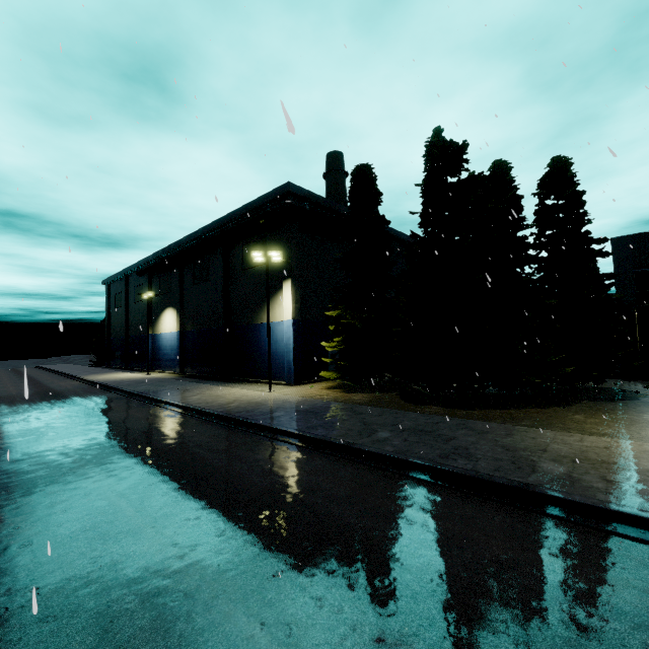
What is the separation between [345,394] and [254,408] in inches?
247

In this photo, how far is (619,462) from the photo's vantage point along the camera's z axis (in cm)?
814

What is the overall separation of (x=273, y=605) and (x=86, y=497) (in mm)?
6110

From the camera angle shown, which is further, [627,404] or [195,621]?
[627,404]

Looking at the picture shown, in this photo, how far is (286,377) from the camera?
25812 mm

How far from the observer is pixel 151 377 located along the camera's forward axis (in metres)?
34.3

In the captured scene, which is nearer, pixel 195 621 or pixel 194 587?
pixel 195 621

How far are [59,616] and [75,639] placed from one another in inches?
24.1

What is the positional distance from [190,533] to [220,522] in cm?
58

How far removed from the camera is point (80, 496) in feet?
26.0

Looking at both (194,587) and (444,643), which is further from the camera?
(194,587)

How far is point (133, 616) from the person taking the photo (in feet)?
14.2

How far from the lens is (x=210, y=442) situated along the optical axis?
11883 mm

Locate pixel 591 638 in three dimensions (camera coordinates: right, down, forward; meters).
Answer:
(3.12, 3.67, 3.79)

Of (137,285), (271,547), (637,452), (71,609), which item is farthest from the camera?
(137,285)

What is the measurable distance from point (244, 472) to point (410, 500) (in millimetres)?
4533

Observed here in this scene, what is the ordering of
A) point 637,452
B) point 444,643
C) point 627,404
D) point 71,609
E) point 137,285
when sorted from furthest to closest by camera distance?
point 137,285 → point 627,404 → point 637,452 → point 71,609 → point 444,643

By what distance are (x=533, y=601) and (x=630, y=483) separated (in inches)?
185

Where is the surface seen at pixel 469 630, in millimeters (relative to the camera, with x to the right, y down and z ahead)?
(1761, 3726, 3955)

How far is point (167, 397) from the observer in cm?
2111

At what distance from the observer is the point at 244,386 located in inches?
1032

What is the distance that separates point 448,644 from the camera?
3781mm

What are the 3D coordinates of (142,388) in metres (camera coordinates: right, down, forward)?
(-14.33, 5.07, 25.55)
